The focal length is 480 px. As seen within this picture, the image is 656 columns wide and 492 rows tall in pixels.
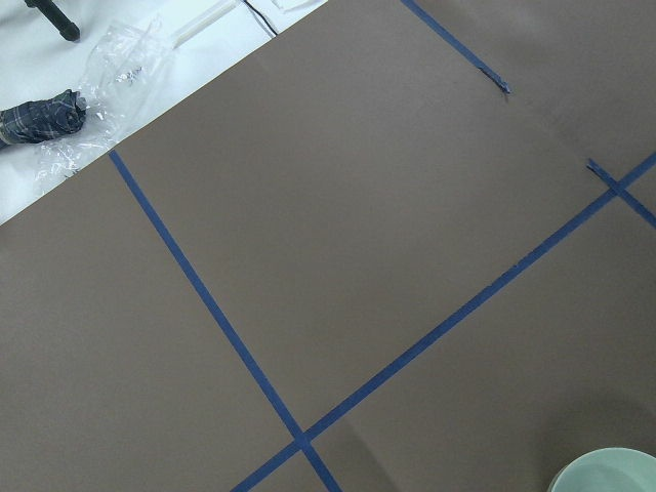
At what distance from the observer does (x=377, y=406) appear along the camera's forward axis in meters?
0.442

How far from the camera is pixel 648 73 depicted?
51.3 cm

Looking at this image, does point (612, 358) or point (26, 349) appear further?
point (26, 349)

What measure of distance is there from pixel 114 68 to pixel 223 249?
1.268ft

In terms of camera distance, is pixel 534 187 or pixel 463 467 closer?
pixel 463 467

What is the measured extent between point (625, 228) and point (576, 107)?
0.465ft

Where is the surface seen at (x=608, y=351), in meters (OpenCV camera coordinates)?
(0.255, 0.093, 0.433)

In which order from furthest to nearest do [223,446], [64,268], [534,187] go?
[64,268]
[534,187]
[223,446]

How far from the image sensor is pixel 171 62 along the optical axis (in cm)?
71.5

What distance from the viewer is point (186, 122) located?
56.5 centimetres

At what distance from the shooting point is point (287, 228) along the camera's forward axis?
0.508 m

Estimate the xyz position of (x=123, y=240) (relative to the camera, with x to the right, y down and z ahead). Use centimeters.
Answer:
(-22.6, -0.9, 52.6)

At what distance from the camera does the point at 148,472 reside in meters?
0.446

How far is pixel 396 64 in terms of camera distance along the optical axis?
0.556 m

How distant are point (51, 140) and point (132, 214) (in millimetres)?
251

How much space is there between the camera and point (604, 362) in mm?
431

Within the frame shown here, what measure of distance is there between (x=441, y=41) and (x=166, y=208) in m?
0.371

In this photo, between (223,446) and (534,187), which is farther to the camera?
(534,187)

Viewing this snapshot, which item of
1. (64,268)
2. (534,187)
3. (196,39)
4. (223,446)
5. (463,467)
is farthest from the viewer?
(196,39)

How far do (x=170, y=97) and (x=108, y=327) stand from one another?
364mm

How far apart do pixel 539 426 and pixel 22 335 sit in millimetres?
523

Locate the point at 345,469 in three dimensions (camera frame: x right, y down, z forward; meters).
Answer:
(0.016, 0.199, 0.428)

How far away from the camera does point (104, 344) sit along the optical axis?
49.1 cm
